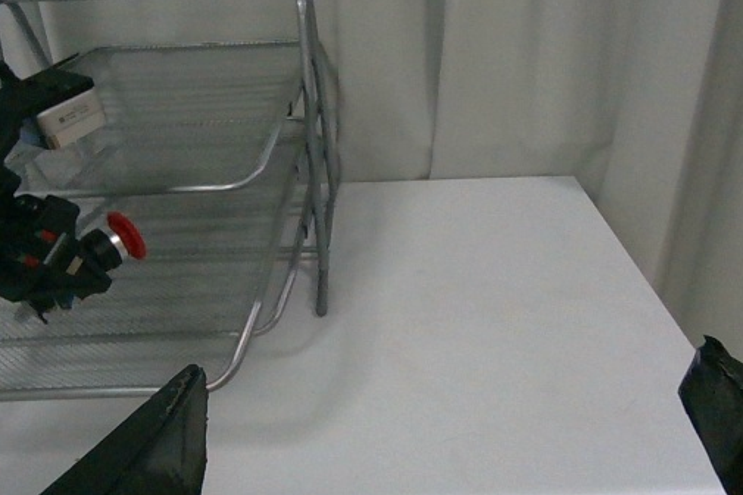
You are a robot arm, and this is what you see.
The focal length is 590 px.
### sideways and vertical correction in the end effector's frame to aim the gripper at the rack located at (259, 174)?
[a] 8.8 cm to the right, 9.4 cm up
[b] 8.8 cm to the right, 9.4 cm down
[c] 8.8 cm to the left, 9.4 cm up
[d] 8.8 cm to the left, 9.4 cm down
[d]

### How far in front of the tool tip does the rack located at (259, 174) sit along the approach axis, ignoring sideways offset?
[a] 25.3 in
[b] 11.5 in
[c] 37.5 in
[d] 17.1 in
[b]

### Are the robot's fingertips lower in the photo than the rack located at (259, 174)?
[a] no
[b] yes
[b]

